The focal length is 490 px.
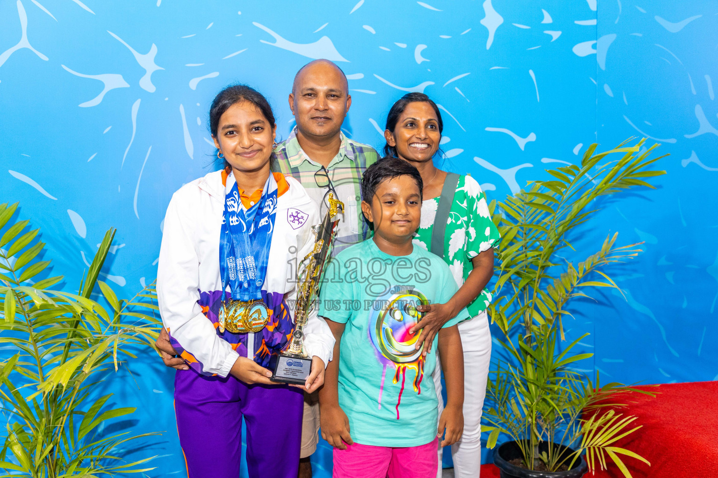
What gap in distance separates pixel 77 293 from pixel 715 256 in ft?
10.5

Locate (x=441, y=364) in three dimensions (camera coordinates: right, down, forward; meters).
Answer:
(0.28, 0.42, 1.63)

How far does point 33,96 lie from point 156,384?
133cm

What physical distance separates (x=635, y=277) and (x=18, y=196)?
2964 mm

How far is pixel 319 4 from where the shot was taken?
7.04 ft

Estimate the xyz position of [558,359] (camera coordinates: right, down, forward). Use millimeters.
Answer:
(876, 529, 2139)

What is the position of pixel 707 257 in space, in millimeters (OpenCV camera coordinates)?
(1882, 100, 2633)

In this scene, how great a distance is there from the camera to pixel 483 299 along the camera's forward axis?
1824 mm

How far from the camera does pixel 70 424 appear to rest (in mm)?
1811

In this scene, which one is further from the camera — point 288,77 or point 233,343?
point 288,77

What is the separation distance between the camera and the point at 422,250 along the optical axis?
1580 mm

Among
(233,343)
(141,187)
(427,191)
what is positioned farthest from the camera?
(141,187)

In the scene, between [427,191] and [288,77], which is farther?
[288,77]

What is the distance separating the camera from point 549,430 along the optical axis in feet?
7.22

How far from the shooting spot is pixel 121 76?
2049 millimetres

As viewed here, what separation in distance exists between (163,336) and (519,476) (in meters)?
1.62

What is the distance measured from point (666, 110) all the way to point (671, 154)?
232 millimetres

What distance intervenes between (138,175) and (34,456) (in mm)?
1129

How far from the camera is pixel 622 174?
6.46 ft

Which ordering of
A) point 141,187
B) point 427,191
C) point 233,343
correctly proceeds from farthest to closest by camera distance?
1. point 141,187
2. point 427,191
3. point 233,343

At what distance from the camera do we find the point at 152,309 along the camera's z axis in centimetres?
195

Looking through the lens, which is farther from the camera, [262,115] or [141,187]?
[141,187]

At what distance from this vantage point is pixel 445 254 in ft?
5.75
